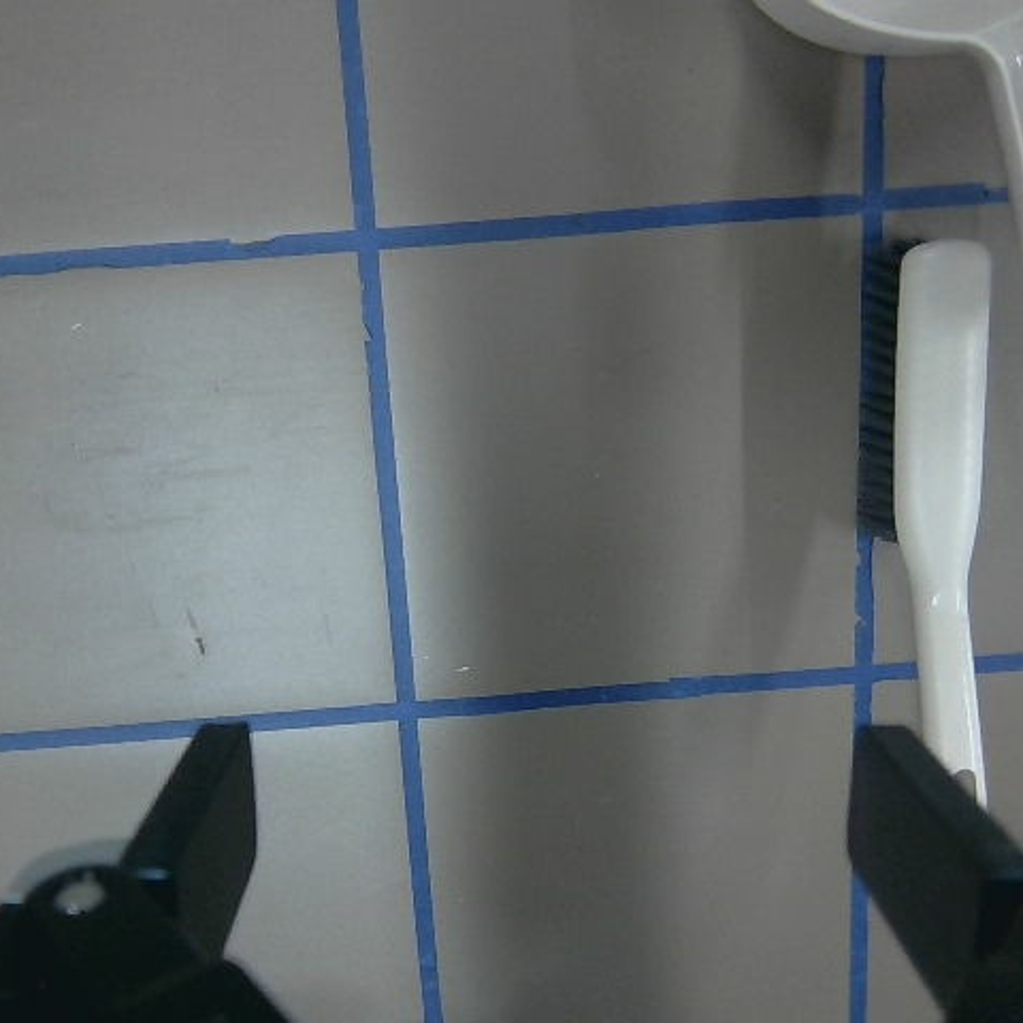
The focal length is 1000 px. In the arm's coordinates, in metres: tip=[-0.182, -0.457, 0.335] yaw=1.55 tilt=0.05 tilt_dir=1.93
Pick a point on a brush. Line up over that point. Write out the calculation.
Brush: pixel (928, 288)
Where the gripper would land: (487, 457)
Offset right in the picture: about 0.187 m
Offset up in the picture: about 0.076 m
Picture right, in the arm's axes = (cos(yaw), sin(yaw)) = (cos(1.55), sin(1.55)) = (0.021, 1.000)
Picture up, in the arm's axes = (-sin(yaw), cos(yaw)) = (-1.000, 0.021)
Move = offset right * picture right + offset up * picture up = 0.187 * (0.021, 1.000) + 0.076 * (-1.000, 0.021) = (-0.072, 0.189) m
New position = tip + move = (-0.182, -0.457) + (-0.072, 0.189) = (-0.254, -0.268) m
Length of the move = sqrt((-0.072)^2 + 0.189^2) = 0.202 m
Lined up before the move (within 0.02 m)? 0.202 >= 0.02, so no
